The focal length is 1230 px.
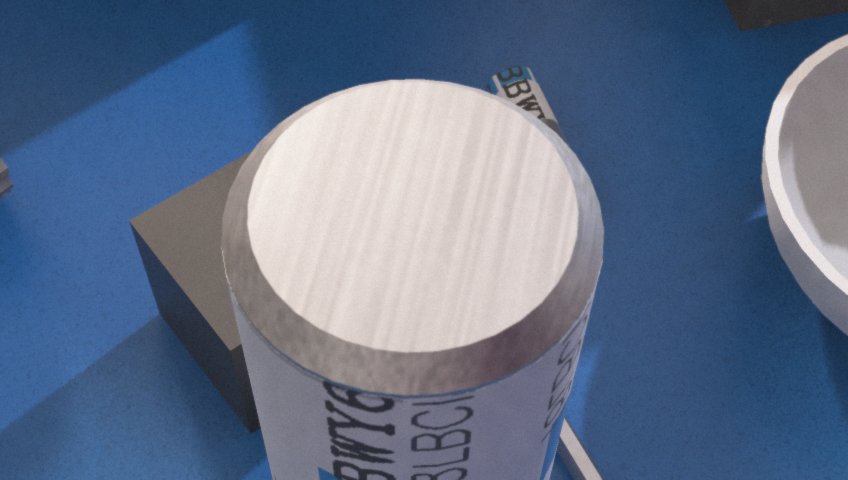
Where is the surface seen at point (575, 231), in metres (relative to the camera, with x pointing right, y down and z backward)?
(0.020, -0.001, -0.165)

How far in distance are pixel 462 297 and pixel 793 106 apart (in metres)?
0.18

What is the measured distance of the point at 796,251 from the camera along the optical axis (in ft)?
0.92

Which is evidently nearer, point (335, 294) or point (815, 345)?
point (335, 294)

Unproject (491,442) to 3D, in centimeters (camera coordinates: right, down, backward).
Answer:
(1.0, 2.9, -17.3)

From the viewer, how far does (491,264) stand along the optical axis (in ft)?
0.53

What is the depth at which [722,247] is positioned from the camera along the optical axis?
0.33 m

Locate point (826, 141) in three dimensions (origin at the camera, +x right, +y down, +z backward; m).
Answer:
(0.107, -0.026, -0.326)

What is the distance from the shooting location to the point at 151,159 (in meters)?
0.34

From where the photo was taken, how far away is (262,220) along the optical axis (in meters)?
0.17

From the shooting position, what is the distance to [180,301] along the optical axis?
278 mm

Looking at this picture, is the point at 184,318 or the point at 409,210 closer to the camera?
the point at 409,210

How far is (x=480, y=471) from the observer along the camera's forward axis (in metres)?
0.18

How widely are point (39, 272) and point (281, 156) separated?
16.8 cm

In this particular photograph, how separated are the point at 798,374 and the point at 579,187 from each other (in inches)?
6.18

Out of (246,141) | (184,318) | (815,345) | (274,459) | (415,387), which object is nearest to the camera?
(415,387)

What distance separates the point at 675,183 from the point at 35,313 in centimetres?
17.3

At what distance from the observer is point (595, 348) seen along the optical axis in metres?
0.31

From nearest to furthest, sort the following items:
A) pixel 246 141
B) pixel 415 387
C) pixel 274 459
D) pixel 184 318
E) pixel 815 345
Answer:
pixel 415 387, pixel 274 459, pixel 184 318, pixel 815 345, pixel 246 141

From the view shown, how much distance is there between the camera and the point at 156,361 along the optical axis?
0.30m

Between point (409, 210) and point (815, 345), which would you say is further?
point (815, 345)

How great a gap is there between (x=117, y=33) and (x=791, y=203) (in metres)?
0.20

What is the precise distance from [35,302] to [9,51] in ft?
0.29
